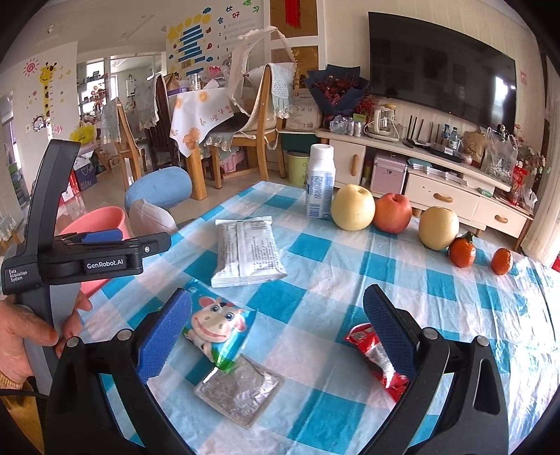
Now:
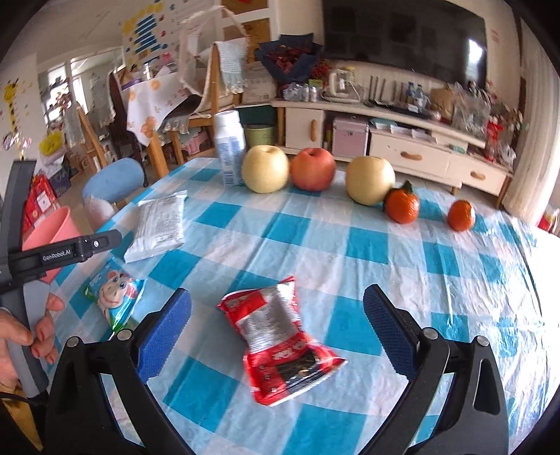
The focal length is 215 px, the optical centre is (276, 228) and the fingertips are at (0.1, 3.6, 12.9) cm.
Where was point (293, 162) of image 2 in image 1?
[378, 205]
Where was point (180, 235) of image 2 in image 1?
[280, 265]
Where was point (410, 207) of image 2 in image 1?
[470, 255]
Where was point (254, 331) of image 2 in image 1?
[384, 358]
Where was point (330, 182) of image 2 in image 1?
[406, 227]
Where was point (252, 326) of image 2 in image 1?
[381, 354]
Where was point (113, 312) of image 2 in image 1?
[217, 347]
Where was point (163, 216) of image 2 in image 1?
[256, 241]
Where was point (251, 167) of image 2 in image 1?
[344, 205]
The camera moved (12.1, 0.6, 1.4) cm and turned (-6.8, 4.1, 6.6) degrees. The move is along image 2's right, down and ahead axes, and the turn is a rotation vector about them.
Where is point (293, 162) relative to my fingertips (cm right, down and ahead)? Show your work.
In image 1: (378, 205)
Lens distortion: too large to triangulate
Estimated depth ≈ 33.7 cm
Right of the camera ≈ 2.7 cm
Down from the camera ≈ -10.7 cm
From the fingertips = (right, down, depth) - fingertips = (2.7, -10.7, 33.7) - (0.1, 3.6, 12.9) = (2.6, -14.3, 20.8) cm
Between the fingers? no
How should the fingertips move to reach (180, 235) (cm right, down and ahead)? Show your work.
In image 1: (280, 265)
Lens distortion: too large to triangulate
Estimated depth ≈ 27.4 cm
Right of the camera ≈ -13.3 cm
Down from the camera ≈ 1.0 cm
From the fingertips = (right, down, depth) - fingertips = (-13.3, 1.0, 27.4) - (0.1, 3.6, 12.9) = (-13.4, -2.6, 14.5) cm
Between the fingers? no
